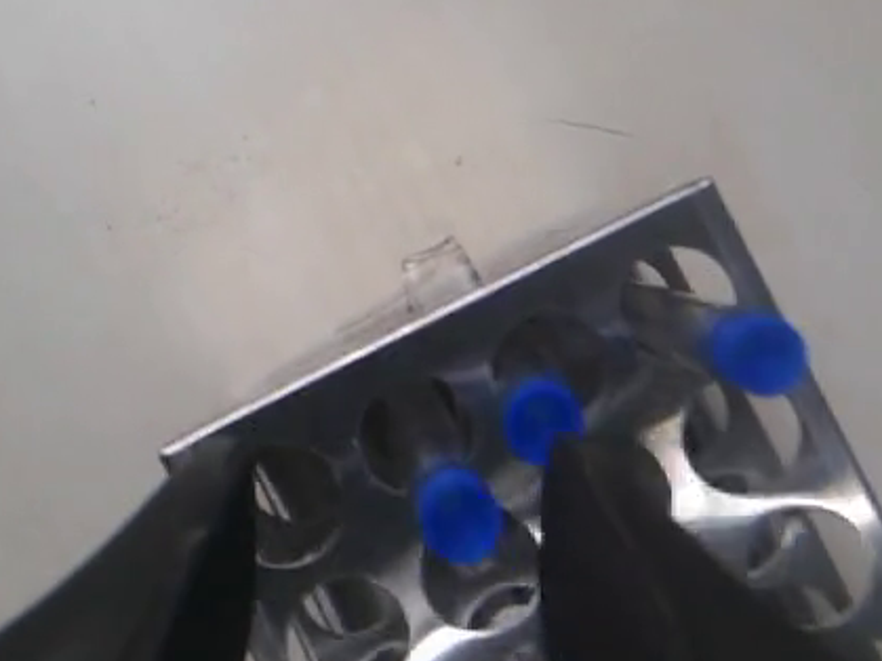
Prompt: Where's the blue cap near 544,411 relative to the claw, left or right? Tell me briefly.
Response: Looks like right.

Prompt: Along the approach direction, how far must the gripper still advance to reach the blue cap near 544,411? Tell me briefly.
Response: Around 3.3 cm forward.

